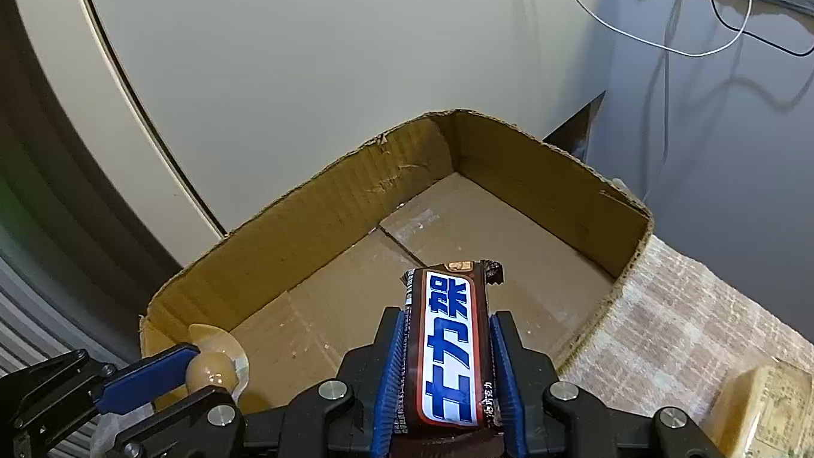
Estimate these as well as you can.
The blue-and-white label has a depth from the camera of 10 centimetres.
